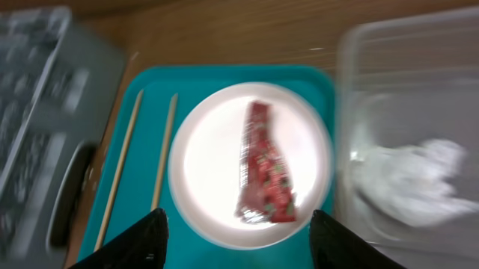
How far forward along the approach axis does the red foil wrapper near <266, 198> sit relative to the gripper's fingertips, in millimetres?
In the gripper's forward direction, the gap from the tips to the red foil wrapper near <266, 198> measures 135 mm.
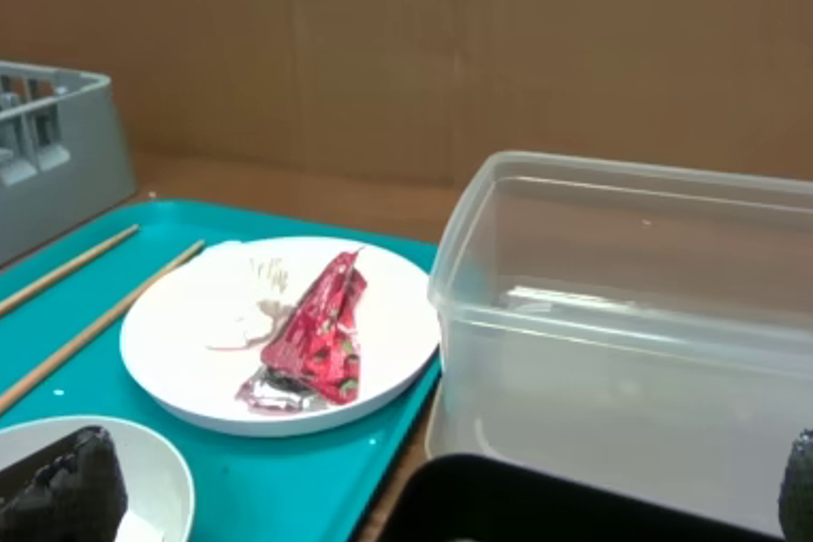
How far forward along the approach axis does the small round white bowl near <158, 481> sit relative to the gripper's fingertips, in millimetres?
In the gripper's forward direction, the gap from the tips to the small round white bowl near <158, 481> measures 136 mm.
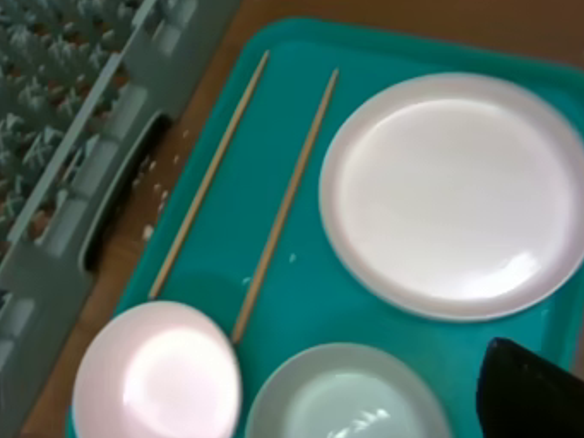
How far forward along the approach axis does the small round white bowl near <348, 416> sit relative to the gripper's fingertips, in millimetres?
In the gripper's forward direction, the gap from the tips to the small round white bowl near <348, 416> measures 193 mm.
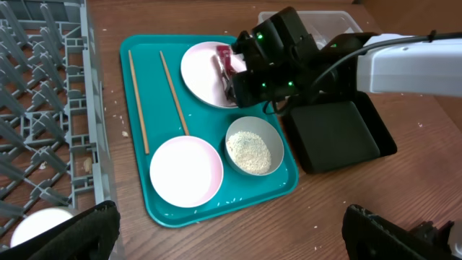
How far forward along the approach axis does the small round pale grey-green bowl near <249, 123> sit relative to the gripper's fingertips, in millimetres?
In the gripper's forward direction, the gap from the tips to the small round pale grey-green bowl near <249, 123> measures 368 mm.
